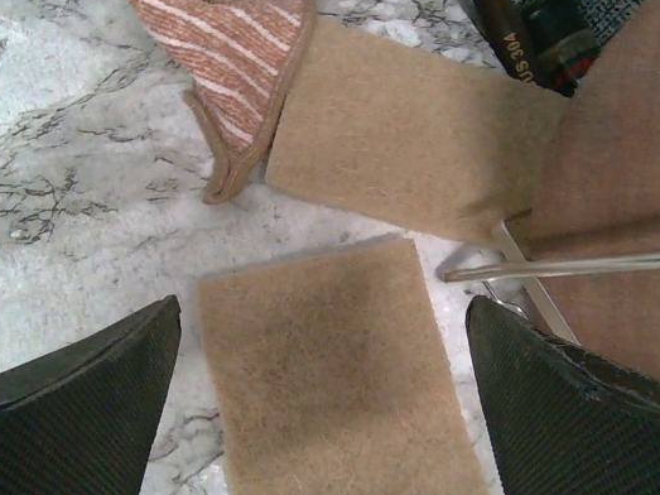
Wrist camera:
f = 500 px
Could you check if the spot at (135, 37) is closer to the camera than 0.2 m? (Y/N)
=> N
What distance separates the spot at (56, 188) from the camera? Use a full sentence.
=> Looking through the camera, the spot at (56, 188) is about 0.217 m away.
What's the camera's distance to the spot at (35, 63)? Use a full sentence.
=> From the lens, the spot at (35, 63) is about 0.235 m away.
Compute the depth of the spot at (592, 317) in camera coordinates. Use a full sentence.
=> The scene depth at the spot at (592, 317) is 0.197 m.
